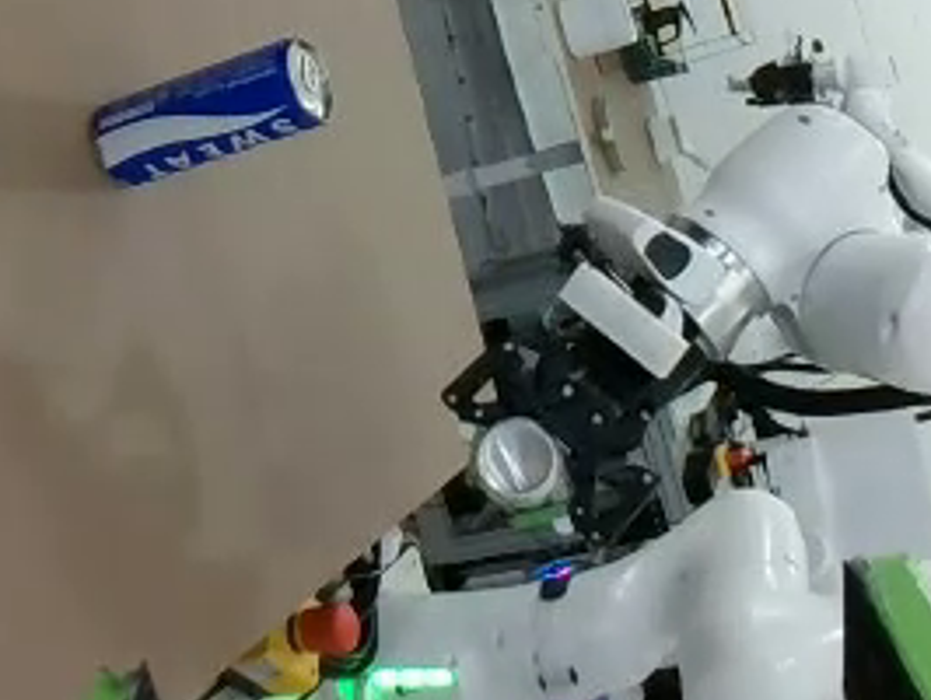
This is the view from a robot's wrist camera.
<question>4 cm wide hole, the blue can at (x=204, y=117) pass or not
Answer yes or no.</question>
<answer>No.</answer>
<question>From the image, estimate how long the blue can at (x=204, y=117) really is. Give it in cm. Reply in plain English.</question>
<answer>Based on the photo, the length of the blue can at (x=204, y=117) is estimated at 13.9 cm.</answer>
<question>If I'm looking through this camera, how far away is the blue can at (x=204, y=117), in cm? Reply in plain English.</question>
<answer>The blue can at (x=204, y=117) has a depth from the camera of 69.9 cm.</answer>
